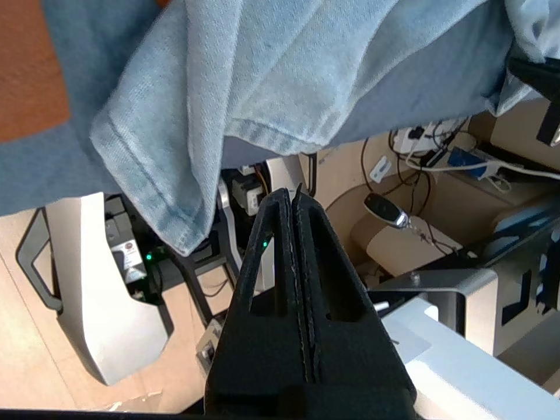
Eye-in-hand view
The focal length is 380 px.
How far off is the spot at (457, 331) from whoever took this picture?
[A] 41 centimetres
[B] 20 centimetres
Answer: A
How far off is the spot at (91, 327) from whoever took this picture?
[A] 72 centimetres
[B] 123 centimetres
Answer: A
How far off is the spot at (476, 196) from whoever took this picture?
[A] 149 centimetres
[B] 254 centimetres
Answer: A
